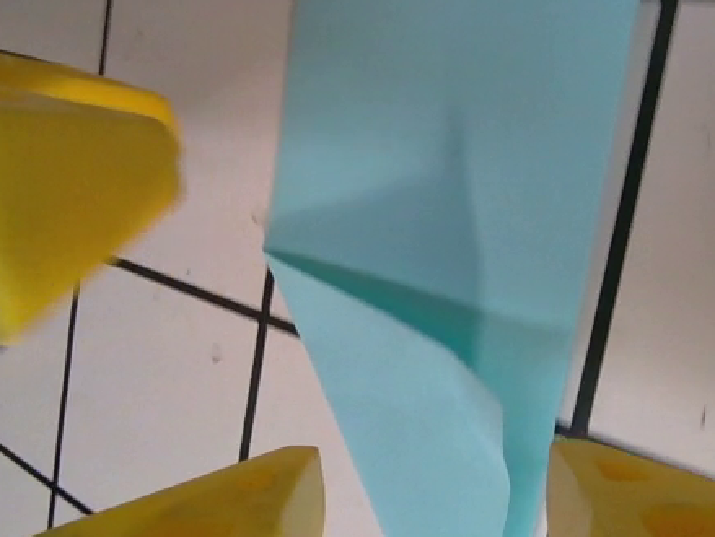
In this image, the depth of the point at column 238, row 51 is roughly 20.3 centimetres.
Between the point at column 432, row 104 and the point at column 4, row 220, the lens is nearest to the point at column 4, row 220.
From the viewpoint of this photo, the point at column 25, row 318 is 9.4 centimetres away.
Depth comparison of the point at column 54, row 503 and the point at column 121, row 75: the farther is the point at column 54, row 503.
